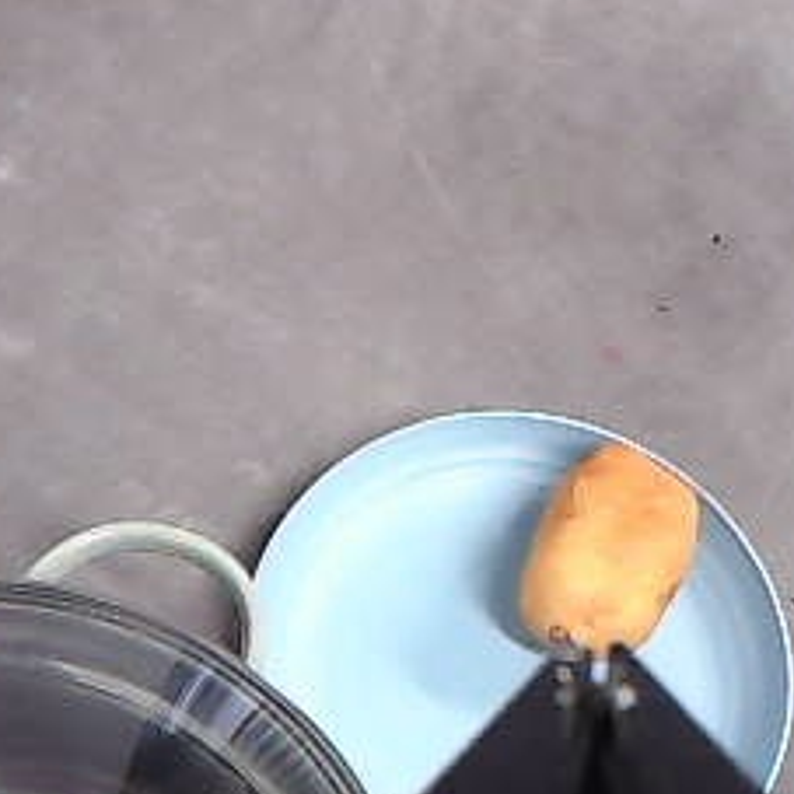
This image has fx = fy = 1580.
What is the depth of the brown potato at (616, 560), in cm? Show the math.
Real size ≈ 5.6 cm
Edges: (543, 523), (678, 591)
Size in pixels = sqrt((678 - 543)^2 + (591 - 523)^2) = 151 px
Distance = focal length * real size / size in pixels = 1580 * 5.6 / 151 = 58.6 cm
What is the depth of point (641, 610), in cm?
58.3
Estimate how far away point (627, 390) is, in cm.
66.6
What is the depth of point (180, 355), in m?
0.63
